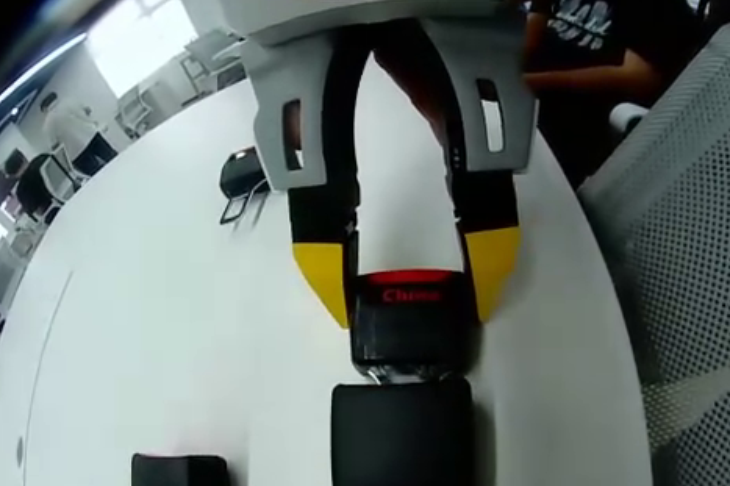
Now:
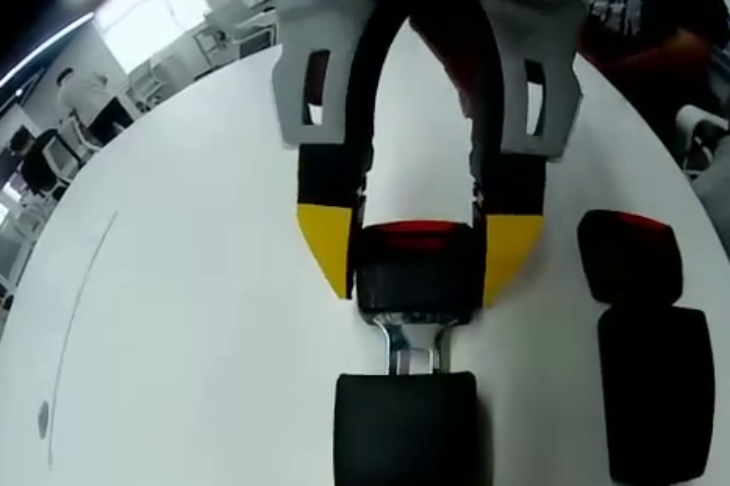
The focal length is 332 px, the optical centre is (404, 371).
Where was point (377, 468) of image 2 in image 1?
moved
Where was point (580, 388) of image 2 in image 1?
hidden
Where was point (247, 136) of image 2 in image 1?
[153, 206]
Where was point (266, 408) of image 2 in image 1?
[128, 456]
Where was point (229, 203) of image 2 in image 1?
[127, 278]
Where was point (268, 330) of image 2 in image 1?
[131, 395]
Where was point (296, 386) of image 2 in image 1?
[142, 442]
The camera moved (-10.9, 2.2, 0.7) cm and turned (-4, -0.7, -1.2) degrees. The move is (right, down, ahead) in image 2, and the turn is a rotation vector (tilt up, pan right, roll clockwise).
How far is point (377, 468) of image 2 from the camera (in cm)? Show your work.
In image 1: it moved, so can't triangulate
Estimated depth ≈ 10.8 cm
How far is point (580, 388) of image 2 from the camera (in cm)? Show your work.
In image 1: hidden, so can't triangulate
Estimated depth ≈ 13.5 cm
